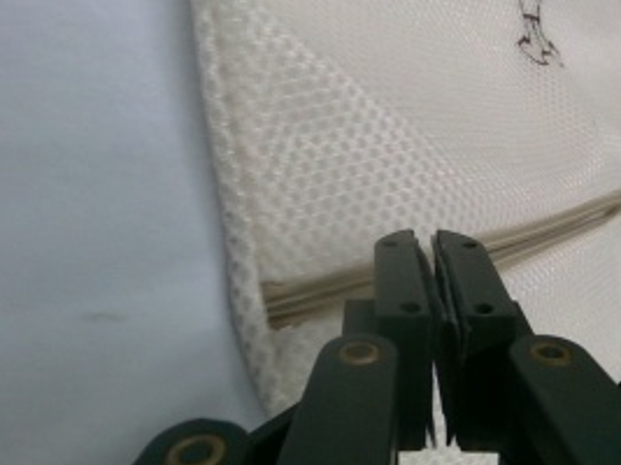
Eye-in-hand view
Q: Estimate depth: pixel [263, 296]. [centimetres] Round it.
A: 11 centimetres
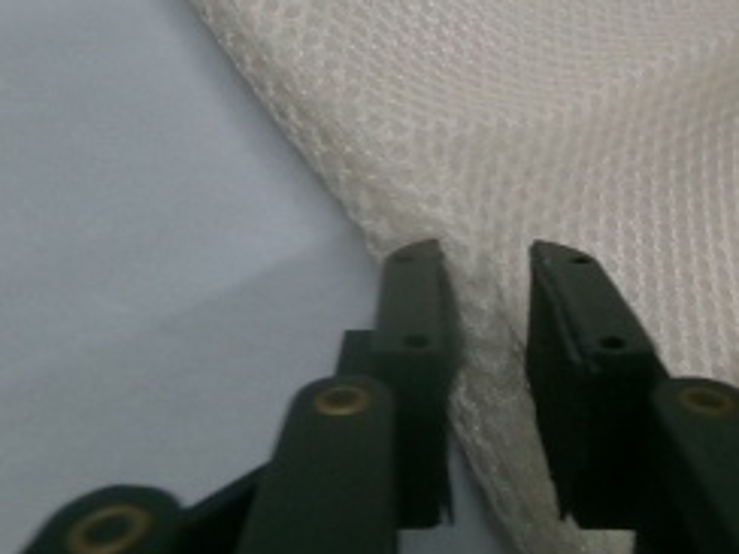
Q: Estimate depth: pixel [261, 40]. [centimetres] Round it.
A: 13 centimetres
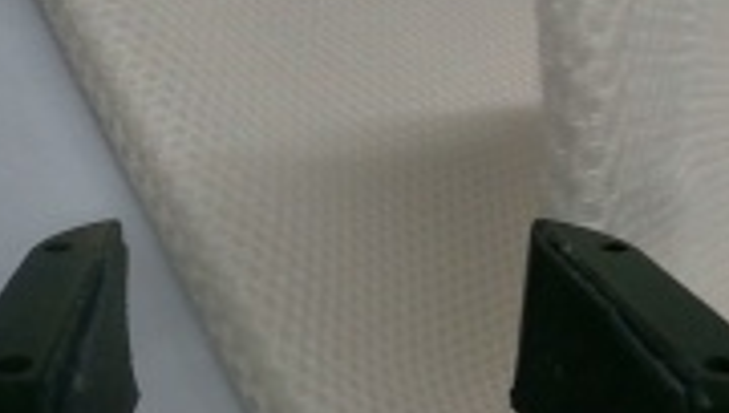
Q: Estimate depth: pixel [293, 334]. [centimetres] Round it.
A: 16 centimetres
